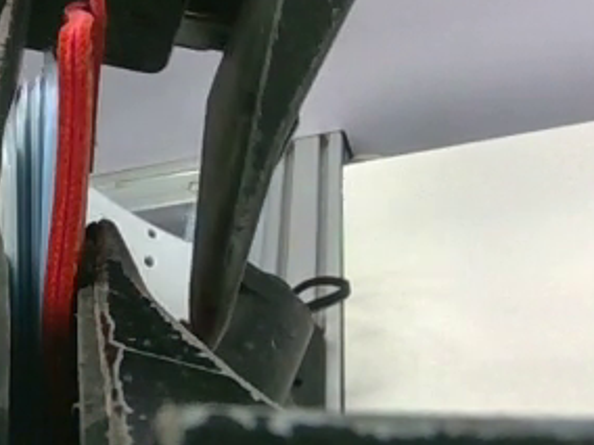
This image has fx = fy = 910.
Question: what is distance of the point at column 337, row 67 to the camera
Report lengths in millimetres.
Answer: Approximately 760 millimetres

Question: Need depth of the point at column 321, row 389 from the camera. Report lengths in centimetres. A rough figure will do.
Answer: Approximately 62 centimetres

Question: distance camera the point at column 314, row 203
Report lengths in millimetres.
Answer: Approximately 748 millimetres

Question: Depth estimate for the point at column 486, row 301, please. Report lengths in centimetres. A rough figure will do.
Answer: Approximately 64 centimetres

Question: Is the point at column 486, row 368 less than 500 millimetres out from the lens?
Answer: No

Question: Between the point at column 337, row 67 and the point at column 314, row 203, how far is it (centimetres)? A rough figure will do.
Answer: Approximately 11 centimetres

